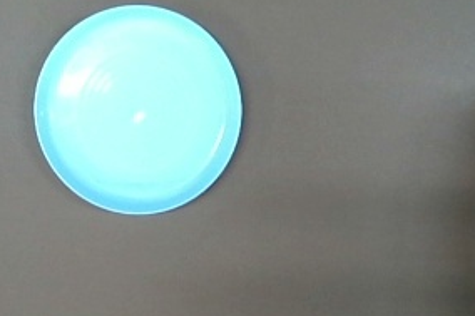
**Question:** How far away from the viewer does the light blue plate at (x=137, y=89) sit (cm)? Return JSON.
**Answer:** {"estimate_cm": 58.7}

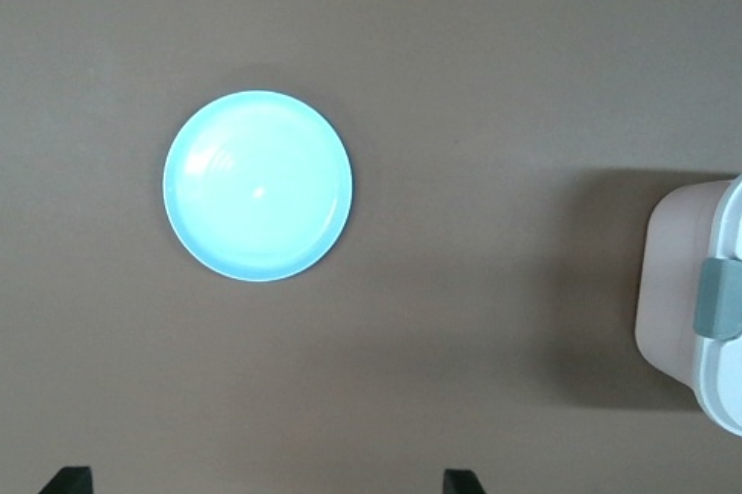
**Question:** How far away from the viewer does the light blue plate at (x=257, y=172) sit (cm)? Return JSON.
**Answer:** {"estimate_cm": 59.0}

